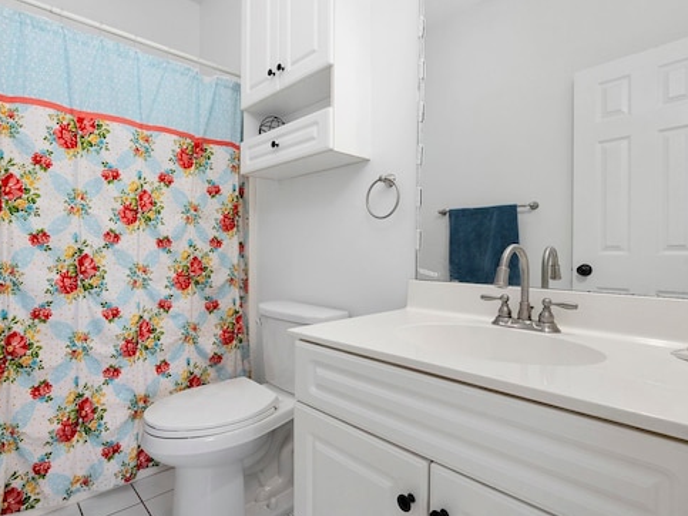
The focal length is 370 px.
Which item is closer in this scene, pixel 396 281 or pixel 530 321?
pixel 530 321

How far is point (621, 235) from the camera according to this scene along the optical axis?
3.19ft

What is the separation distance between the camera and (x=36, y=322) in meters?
1.24

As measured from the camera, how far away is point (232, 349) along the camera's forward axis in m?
1.81

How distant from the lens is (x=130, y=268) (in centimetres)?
147

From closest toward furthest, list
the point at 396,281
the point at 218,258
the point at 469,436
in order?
the point at 469,436 → the point at 396,281 → the point at 218,258

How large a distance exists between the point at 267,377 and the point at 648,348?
128 cm

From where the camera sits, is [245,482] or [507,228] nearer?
[507,228]

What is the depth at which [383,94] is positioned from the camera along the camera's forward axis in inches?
54.6

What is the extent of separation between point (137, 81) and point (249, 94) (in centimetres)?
49

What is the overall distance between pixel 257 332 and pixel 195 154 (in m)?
0.95

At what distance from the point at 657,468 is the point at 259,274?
5.48ft

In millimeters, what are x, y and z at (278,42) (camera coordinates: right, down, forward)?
(-266, -849, 1418)

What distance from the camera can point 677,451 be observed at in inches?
19.7

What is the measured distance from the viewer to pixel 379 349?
0.77 meters

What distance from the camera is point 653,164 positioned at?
935 mm

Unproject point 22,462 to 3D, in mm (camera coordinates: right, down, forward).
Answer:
(-1186, 752, 1224)

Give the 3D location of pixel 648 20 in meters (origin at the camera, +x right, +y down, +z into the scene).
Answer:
(0.69, -0.55, 0.94)

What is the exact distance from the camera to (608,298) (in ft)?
3.17

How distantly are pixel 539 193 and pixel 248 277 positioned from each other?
137 centimetres

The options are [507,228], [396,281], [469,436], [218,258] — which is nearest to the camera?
[469,436]

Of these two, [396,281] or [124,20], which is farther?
[124,20]

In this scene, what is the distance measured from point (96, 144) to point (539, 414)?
5.44 feet
